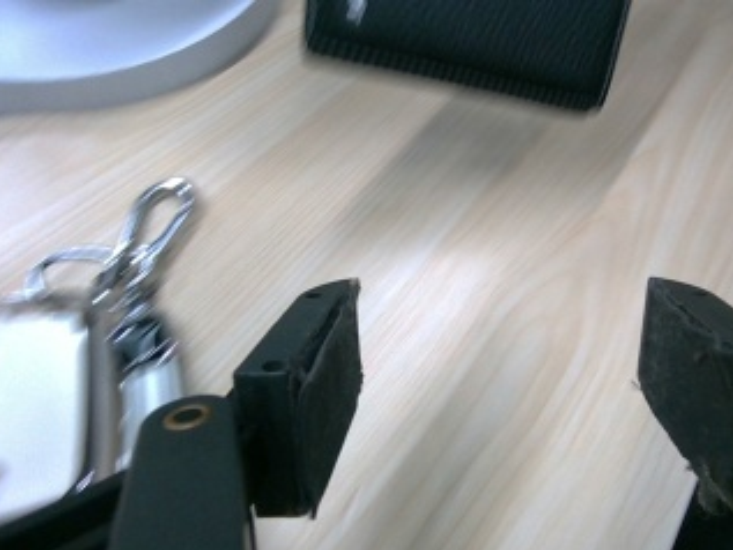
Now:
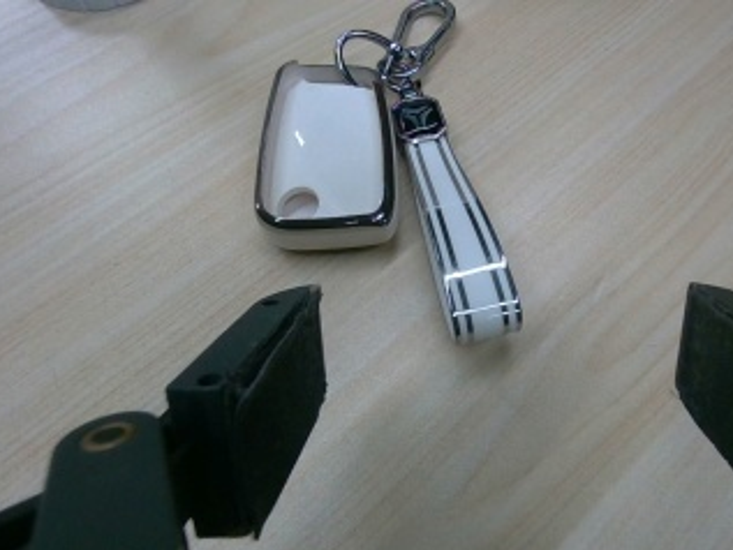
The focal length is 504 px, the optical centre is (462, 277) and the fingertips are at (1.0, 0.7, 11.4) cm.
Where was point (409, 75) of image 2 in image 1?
[138, 282]
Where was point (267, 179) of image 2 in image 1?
out of view
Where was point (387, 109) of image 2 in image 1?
[96, 342]
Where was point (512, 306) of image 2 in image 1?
out of view
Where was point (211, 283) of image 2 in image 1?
out of view
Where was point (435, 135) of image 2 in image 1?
[160, 360]
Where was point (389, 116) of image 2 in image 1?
[102, 348]
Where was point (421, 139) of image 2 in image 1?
[143, 371]
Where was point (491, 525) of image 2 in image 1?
out of view
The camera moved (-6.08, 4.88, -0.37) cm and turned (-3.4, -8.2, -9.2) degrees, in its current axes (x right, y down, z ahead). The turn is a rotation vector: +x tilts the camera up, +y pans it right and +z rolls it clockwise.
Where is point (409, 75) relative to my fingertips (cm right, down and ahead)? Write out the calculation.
In image 1: (138, 282)
Lens distortion: small
Without the rotation = (138, 282) rotated by (3.4, 8.2, 9.2) degrees = (236, 210)
Parallax in x = 236 - 409 = -173 px
Pixels from centre = 236 - 462 = -226 px
Depth = (focal length * move right - pixels from centre * move ahead) / parallax = (504 * (-6.08) - (-226) * (-0.37)) / (-173) = (-3064.32 - 83.62) / (-173) = -3147.94 / (-173) = 18.2 cm
Right of the camera = (x - centre x) * depth / focal length = (409 - 462) * 18.2 / 504 = -1.9 cm
Down from the camera = (y - centre y) * depth / focal length = (75 - 277) * 18.2 / 504 = -7.3 cm
From the fingertips = (right, down, depth) - fingertips = (-1.9, -7.3, 18.2) - (1.0, 0.7, 11.4) = (-2.9, -8.0, 6.8) cm
Between the fingers? no
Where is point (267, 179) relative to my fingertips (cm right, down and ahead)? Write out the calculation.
In image 1: out of view, so can't triangulate
Estimated depth ~ 14.8 cm
Right of the camera = (x - centre x) * depth / focal length = (267 - 462) * 14.8 / 504 = -5.7 cm
Down from the camera = (y - centre y) * depth / focal length = (179 - 277) * 14.8 / 504 = -2.9 cm
From the fingertips = (right, down, depth) - fingertips = (-5.7, -2.9, 14.8) - (1.0, 0.7, 11.4) = (-6.7, -3.6, 3.4) cm
Between the fingers? no
